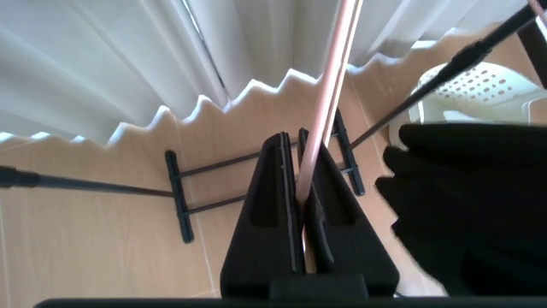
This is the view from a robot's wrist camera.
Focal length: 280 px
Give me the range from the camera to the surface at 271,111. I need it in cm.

I'd estimate 128.1 cm.

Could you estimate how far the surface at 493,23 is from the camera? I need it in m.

Estimated at 1.303 m.

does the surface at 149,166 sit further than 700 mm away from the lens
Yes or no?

yes

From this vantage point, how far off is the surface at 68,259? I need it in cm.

116.0 cm.

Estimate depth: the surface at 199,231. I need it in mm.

1185 mm.

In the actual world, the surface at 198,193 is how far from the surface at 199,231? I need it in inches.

Estimated: 6.3 in.

